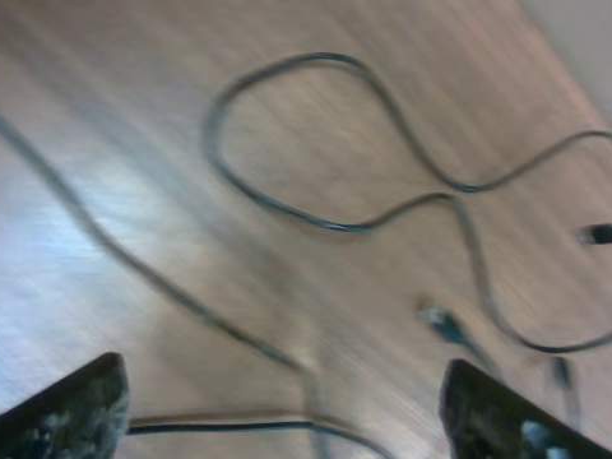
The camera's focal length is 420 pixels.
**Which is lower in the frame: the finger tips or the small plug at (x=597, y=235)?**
the finger tips

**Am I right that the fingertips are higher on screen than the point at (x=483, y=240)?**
no

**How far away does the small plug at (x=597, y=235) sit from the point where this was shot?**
31.5 centimeters

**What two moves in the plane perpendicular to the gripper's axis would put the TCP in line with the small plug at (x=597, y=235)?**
23.7 centimeters to the right, 7.0 centimeters down

